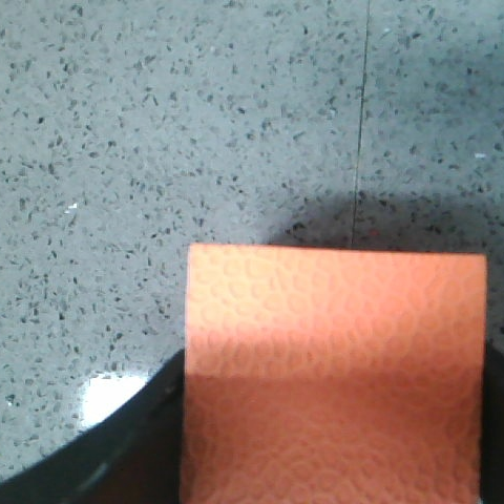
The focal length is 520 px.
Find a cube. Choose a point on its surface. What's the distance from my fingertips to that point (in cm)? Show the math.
Where the fingertips would meet: at (334, 381), depth ≈ 11.7 cm
Cube: at (335, 348), depth ≈ 10.2 cm
Ahead = object depth - fingertip depth = 10.2 - 11.7 = -1.5 cm
Right of the fingertips ≈ 0.0 cm
Down from the fingertips ≈ -1.1 cm
Distance = sqrt(ahead^2 + right^2 + down^2) = sqrt((-1.5)^2 + 0.0^2 + (-1.1)^2) = 1.9 cm
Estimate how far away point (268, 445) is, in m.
0.101
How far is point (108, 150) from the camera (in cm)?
17.5
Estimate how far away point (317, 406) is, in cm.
10.1
